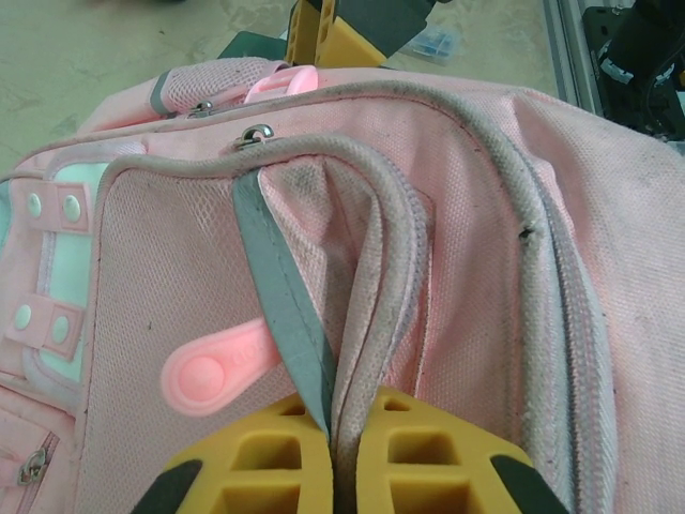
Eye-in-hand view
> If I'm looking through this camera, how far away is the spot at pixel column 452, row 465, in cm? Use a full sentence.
In camera coordinates, the spot at pixel column 452, row 465 has a depth of 6.2 cm.
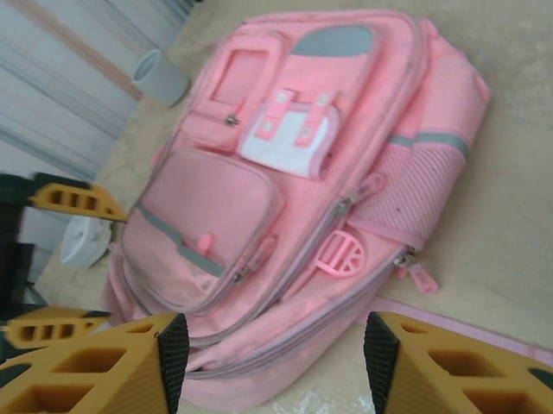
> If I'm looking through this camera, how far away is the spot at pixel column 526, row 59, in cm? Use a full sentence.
In camera coordinates, the spot at pixel column 526, row 59 has a depth of 29.2 cm.
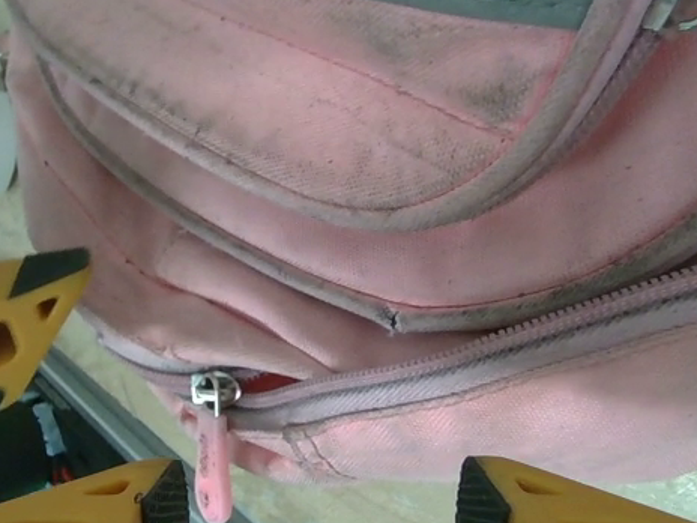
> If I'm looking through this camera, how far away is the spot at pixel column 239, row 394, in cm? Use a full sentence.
In camera coordinates, the spot at pixel column 239, row 394 has a depth of 15.2 cm.
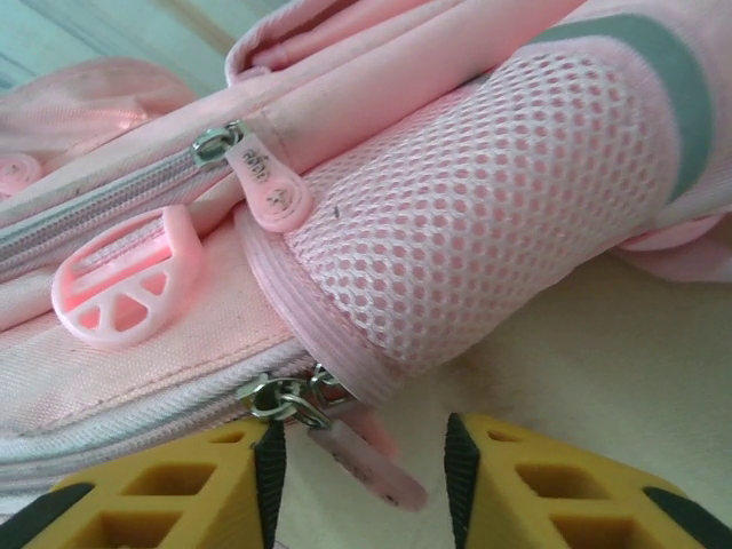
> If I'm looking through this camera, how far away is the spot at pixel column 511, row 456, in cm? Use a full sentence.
In camera coordinates, the spot at pixel column 511, row 456 has a depth of 7.1 cm.
